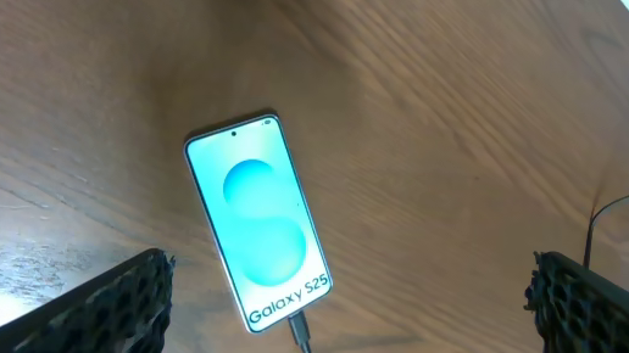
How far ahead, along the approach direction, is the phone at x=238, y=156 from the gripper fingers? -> Something like 17.2 centimetres.
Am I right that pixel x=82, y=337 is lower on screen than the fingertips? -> Yes.
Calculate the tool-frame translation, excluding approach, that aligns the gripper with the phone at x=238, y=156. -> Move 7.9 centimetres to the left and 6.4 centimetres down.
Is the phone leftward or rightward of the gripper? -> The answer is left.
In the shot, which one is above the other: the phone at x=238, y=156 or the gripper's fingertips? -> The phone at x=238, y=156 appears above the gripper's fingertips in the shot.
